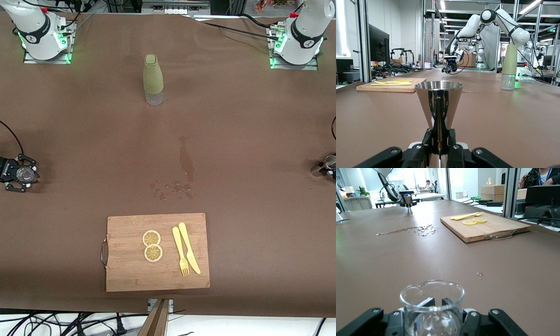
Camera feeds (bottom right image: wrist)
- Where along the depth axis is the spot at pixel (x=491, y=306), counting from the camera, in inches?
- Roughly 7.6 in from the viewpoint.
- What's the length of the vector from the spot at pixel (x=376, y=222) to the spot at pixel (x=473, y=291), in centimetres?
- Just about 80.8 cm.
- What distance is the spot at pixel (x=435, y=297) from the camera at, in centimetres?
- Depth: 17.6 cm.
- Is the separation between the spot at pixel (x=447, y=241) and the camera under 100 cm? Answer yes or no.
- Yes.
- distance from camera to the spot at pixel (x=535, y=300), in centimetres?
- It's about 19.6 cm away.
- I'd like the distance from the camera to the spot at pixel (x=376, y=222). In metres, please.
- Looks like 0.822 m.
